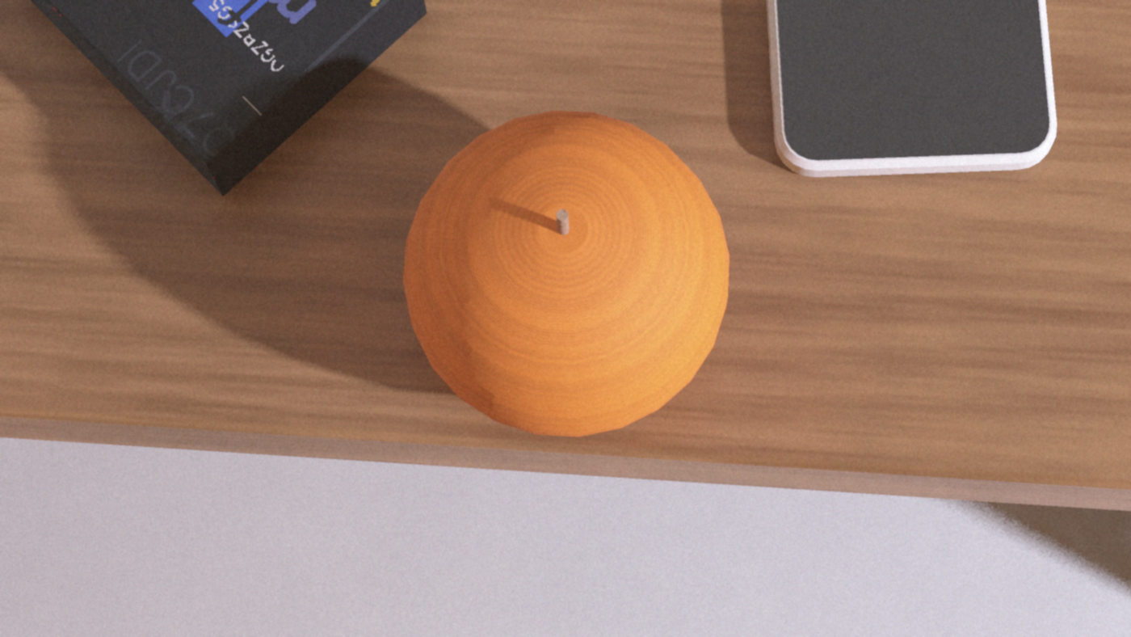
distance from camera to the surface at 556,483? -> It's roughly 125.3 centimetres from the lens.
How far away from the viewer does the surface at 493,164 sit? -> It's roughly 49.5 centimetres from the lens.
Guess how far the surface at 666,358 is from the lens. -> The camera is 49.4 centimetres from the surface at 666,358.
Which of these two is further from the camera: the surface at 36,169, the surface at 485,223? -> The surface at 36,169 is the more distant one.
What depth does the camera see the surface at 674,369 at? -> That's 49.9 centimetres.
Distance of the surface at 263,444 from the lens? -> Looks like 55.8 centimetres.
